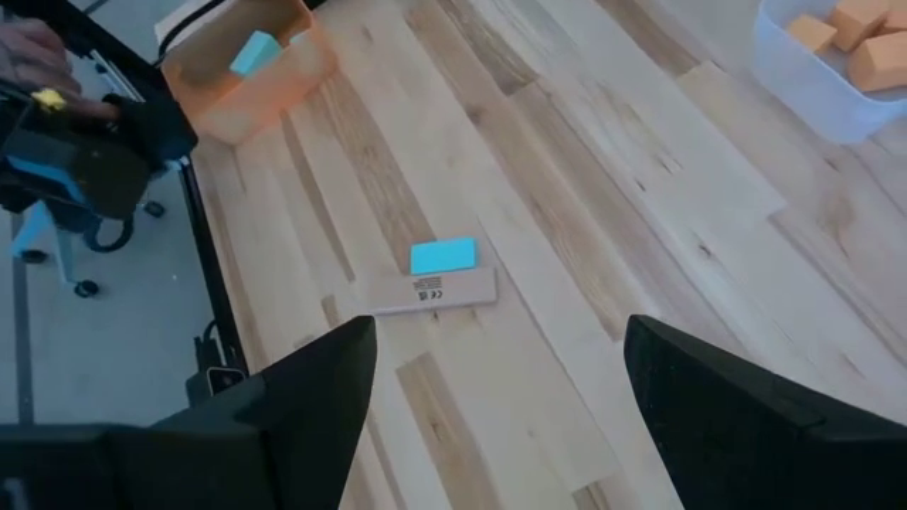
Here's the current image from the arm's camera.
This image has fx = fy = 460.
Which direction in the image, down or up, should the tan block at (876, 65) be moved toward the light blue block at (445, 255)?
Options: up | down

down

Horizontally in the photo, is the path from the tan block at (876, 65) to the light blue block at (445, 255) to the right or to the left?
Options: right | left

left

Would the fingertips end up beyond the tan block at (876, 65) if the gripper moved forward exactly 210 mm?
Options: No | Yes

No

